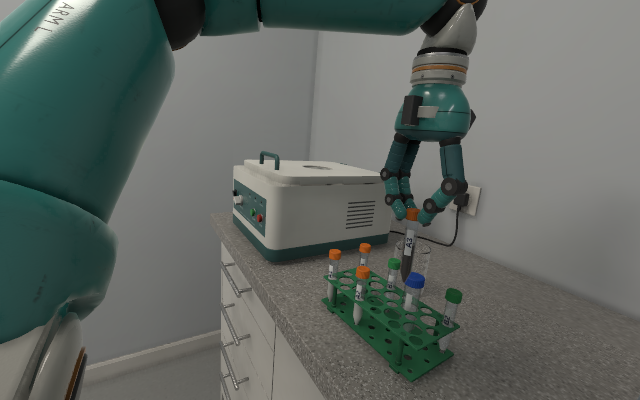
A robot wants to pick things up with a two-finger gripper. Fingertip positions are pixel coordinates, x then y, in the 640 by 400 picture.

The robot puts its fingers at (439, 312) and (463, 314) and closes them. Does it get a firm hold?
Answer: Yes

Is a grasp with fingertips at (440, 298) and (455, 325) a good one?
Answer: Yes

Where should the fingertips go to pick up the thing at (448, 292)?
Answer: [[434, 306], [466, 317]]

